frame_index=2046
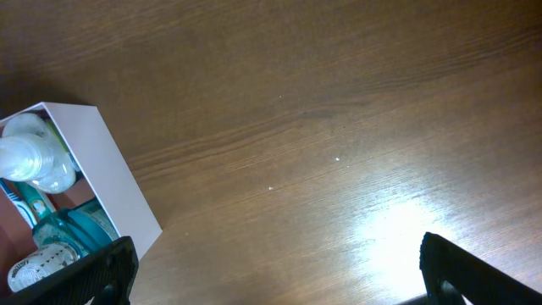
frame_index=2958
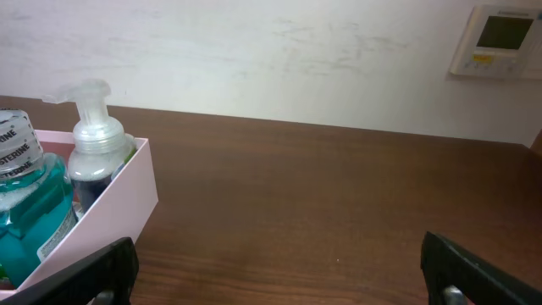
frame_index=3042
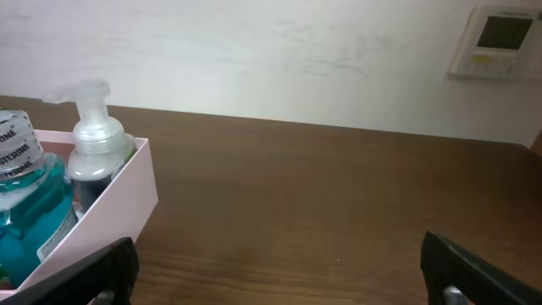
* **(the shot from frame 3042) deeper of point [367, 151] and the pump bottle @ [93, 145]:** Point [367, 151]
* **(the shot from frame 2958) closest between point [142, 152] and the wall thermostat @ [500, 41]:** Point [142, 152]
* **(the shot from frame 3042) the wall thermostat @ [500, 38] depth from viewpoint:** 49.9 centimetres
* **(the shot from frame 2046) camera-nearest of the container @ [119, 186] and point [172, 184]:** The container @ [119, 186]
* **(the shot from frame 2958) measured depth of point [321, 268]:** 29.1 centimetres
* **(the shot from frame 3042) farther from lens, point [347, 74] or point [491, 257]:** Point [347, 74]
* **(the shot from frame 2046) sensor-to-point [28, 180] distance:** 25.8 centimetres
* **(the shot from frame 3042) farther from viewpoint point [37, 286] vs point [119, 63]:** Point [119, 63]
